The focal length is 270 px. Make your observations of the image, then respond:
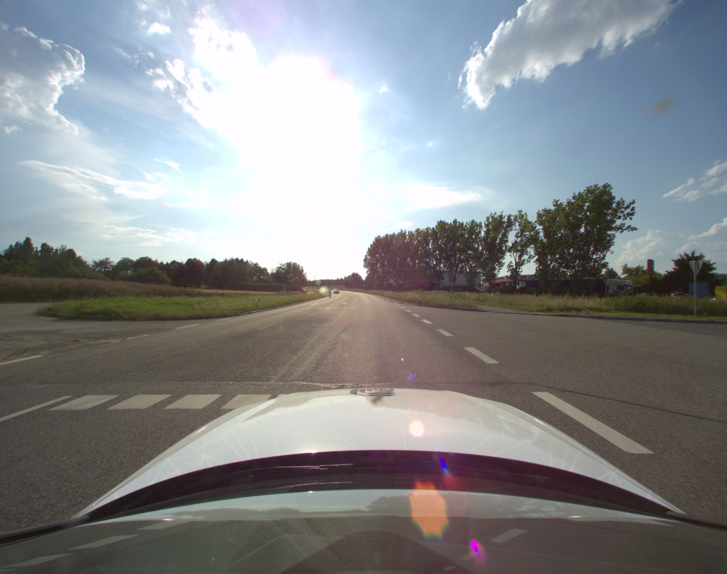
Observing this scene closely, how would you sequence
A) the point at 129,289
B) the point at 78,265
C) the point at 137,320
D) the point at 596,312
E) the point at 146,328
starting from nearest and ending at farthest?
1. the point at 146,328
2. the point at 137,320
3. the point at 596,312
4. the point at 129,289
5. the point at 78,265

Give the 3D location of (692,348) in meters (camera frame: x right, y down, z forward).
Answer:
(8.14, 1.57, 6.83)

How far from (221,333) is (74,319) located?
871 centimetres

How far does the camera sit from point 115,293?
2261 cm

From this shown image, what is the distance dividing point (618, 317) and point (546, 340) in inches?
376

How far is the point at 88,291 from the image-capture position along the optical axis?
21.4 m

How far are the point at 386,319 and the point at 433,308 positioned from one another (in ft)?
26.2

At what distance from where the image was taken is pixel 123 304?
14352mm

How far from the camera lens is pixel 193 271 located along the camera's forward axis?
6028 centimetres

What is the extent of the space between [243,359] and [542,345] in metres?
7.41

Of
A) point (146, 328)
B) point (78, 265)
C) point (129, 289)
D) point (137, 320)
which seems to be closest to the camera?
point (146, 328)

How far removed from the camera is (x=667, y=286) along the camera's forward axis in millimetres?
33224

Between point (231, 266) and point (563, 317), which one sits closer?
point (563, 317)

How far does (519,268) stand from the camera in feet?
179

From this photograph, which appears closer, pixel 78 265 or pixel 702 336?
pixel 702 336

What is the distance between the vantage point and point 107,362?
19.6 ft

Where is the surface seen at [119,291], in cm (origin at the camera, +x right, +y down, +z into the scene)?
(-2103, 51, 2300)

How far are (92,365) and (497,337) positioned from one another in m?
10.1

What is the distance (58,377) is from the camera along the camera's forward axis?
196 inches

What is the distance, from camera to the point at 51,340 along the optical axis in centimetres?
855

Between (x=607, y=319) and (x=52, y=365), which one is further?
(x=607, y=319)

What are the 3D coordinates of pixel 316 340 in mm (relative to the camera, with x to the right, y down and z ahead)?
(-1582, 1656, 8211)

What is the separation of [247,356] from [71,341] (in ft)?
21.9
